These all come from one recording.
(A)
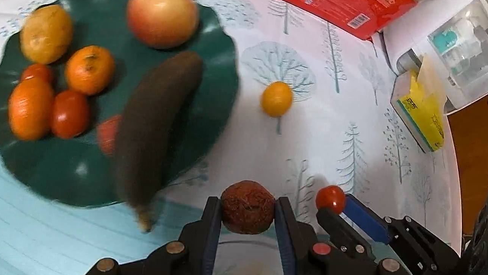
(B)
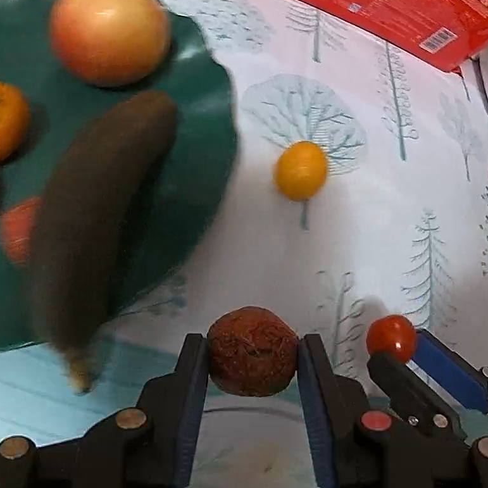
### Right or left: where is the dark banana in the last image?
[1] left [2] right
[1]

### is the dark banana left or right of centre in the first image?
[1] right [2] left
[2]

